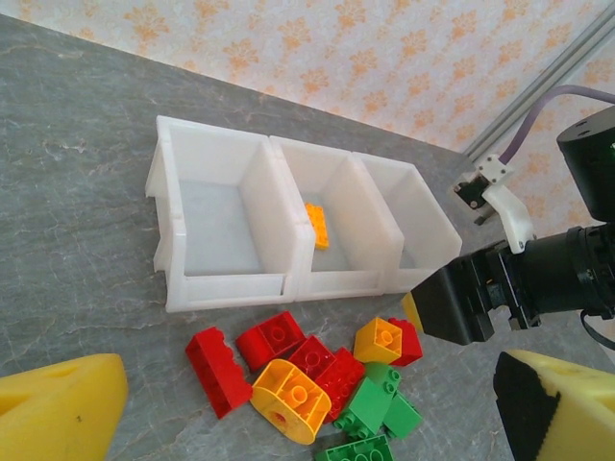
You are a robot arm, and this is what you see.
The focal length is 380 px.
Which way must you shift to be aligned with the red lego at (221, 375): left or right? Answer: That's left.
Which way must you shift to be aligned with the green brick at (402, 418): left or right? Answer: That's right.
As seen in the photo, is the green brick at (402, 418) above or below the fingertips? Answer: The green brick at (402, 418) appears below the fingertips in the photo.
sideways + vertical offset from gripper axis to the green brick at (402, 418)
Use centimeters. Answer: Move the gripper 9 cm to the right and 23 cm down.
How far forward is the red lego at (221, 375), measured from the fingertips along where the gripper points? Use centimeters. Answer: Looks like 14 cm.
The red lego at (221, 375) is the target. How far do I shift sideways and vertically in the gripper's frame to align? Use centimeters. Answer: To line the gripper up with the red lego at (221, 375) in its own frame, it should move 7 cm to the left and 15 cm down.
